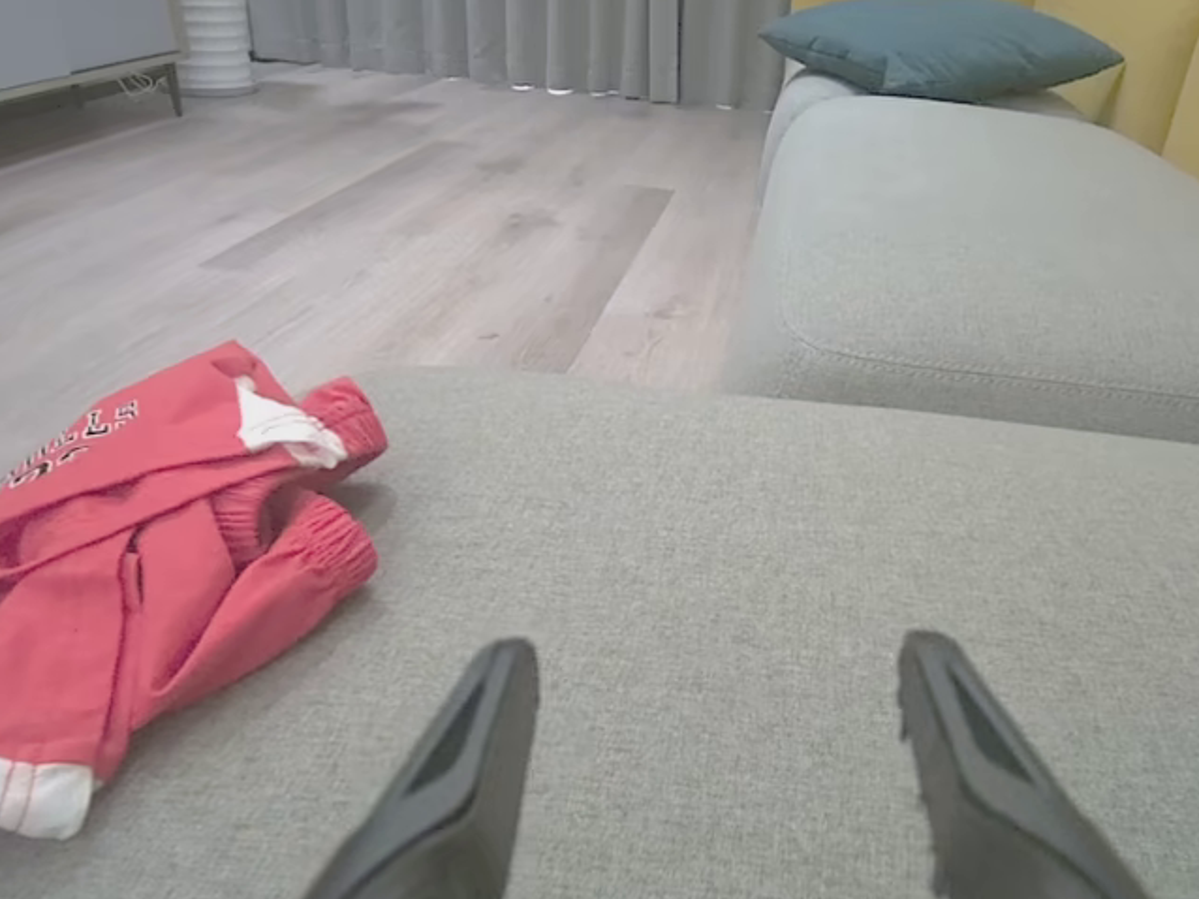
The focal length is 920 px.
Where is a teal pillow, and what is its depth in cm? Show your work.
Position in the image: (959, 47)
Edge pixels: (775, 47), (1111, 47)
Size in the image = 1111 - 775 = 336 px
True size ≈ 59.8 cm
Distance from the camera = focal length × true size / size in the image = 920 × 59.8 / 336 = 163.7 cm
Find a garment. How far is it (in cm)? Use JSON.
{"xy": [156, 555], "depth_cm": 25.9}
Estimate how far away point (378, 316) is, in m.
1.467
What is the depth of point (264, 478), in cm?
28.5
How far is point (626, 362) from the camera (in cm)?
139.5
